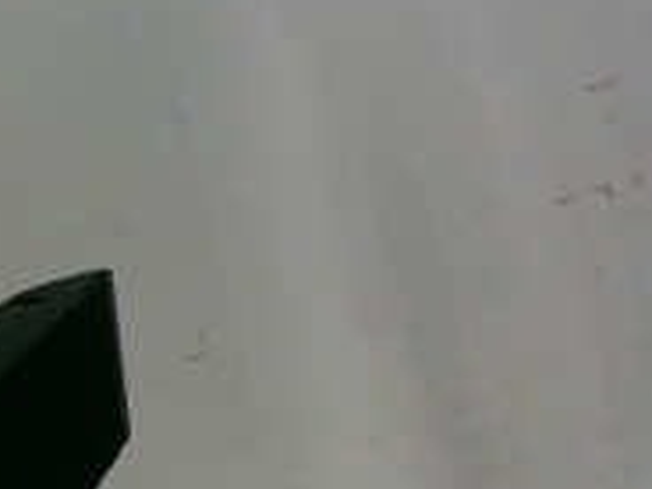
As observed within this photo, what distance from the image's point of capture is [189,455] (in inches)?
8.29

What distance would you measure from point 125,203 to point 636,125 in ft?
0.44

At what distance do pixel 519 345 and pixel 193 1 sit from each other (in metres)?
0.12

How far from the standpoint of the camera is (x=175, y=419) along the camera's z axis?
8.29 inches

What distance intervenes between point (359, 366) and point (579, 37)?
0.338 feet

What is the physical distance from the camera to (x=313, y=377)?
0.21 meters

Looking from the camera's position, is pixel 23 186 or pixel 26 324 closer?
pixel 26 324

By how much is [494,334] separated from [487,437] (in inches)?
1.09

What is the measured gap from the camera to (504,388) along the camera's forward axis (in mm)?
200

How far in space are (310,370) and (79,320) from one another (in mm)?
122

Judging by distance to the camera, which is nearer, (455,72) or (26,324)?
(26,324)

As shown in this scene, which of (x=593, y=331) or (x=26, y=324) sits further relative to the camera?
(x=593, y=331)

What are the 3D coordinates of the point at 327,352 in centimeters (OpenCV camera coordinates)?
(0.1, 2.9, 20.5)

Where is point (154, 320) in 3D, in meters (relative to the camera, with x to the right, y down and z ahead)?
(-0.046, 0.021, 0.210)

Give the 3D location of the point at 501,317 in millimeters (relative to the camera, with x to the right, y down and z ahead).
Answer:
(46, 19, 200)

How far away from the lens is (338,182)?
8.01 inches

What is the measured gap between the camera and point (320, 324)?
0.673 ft

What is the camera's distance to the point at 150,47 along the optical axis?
0.21 metres

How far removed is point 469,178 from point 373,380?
5.9 cm

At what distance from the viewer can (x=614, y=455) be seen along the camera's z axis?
197 millimetres

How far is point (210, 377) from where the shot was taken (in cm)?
20.9
